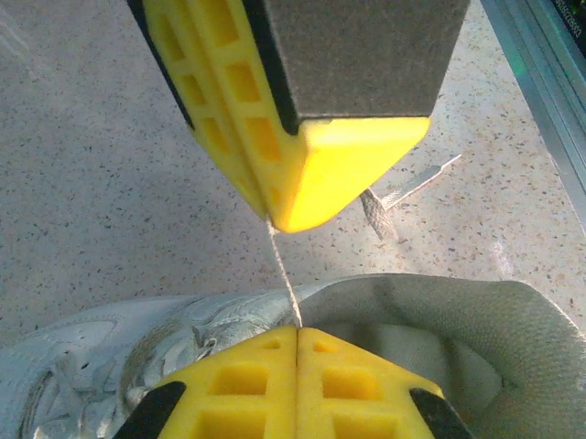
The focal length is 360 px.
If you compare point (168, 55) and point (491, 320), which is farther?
point (491, 320)

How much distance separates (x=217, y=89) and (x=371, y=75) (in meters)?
0.032

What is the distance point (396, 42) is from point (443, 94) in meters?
0.241

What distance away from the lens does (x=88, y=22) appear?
1.318 feet

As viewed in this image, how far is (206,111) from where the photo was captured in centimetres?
8.5

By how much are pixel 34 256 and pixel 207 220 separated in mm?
137

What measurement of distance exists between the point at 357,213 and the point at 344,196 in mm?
161

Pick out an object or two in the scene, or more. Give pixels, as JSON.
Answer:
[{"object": "thin lace", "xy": [284, 274]}]

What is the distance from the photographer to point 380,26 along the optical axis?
0.063 metres

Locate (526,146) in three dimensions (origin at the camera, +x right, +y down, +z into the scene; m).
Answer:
(0.163, -0.050, 0.246)

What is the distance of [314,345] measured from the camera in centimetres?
8.0

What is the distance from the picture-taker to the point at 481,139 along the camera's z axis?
25.4 centimetres

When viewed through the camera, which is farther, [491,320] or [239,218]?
[239,218]

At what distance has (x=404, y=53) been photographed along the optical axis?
6.8 centimetres

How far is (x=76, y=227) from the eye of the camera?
0.274 meters

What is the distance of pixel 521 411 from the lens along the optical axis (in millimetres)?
94

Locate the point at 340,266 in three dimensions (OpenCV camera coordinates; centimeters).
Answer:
(3.0, 3.0, 22.8)
